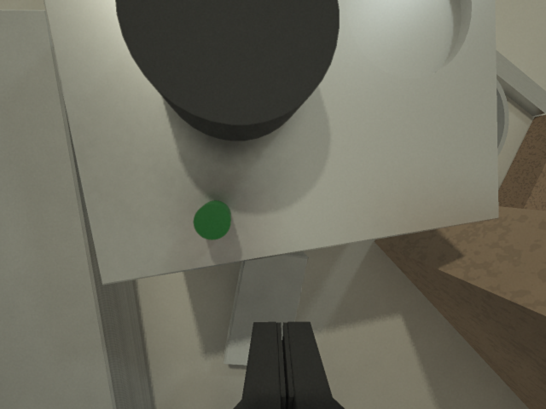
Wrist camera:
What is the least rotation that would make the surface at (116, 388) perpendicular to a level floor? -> ~2 degrees
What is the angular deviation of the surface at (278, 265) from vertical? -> ~90 degrees
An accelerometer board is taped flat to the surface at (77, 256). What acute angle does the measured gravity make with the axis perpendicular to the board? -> ~0 degrees
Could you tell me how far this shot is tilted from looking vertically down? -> ~10 degrees
